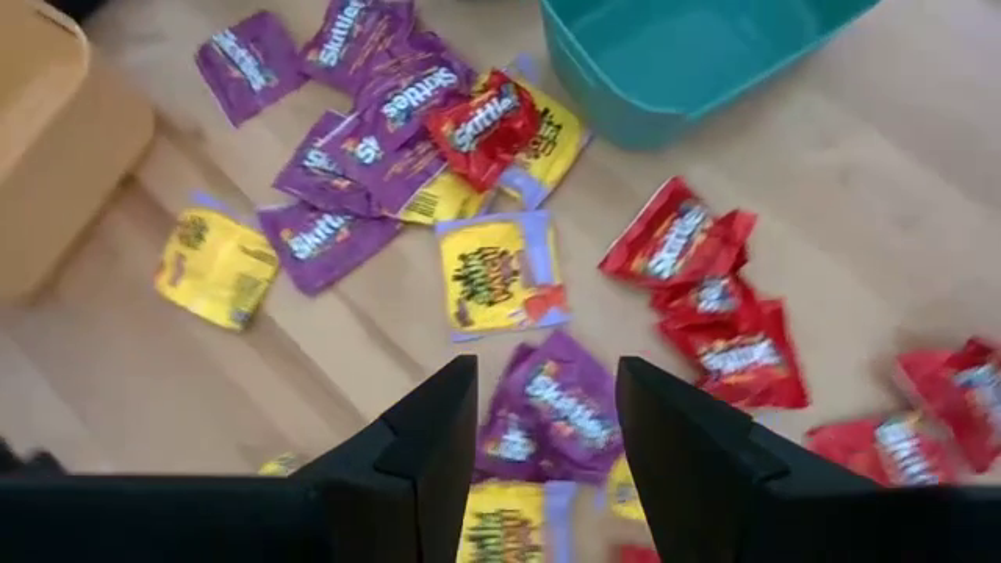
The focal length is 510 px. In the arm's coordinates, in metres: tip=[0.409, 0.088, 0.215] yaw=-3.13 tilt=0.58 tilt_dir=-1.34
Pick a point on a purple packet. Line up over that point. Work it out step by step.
Purple packet: pixel (566, 398)
Where the gripper would land: (564, 382)
Offset right in the picture ≈ 0.001 m
Offset up in the picture ≈ -0.009 m
Picture right, in the arm's axes = (cos(yaw), sin(yaw)) = (cos(-3.13), sin(-3.13)) = (-1.000, -0.012)
Picture up, in the arm's axes = (-sin(yaw), cos(yaw)) = (0.012, -1.000)
Move = offset right × picture right + offset up × picture up = 0.001 × (-1.000, -0.012) + (-0.009) × (0.012, -1.000) = (-0.001, 0.009) m
New position = tip + move = (0.409, 0.088) + (-0.001, 0.009) = (0.408, 0.097) m
Distance to move = √((-0.001)² + 0.009²) = 0.009 m
Lined up before moving (within 0.02 m)? 0.009 < 0.02, so yes
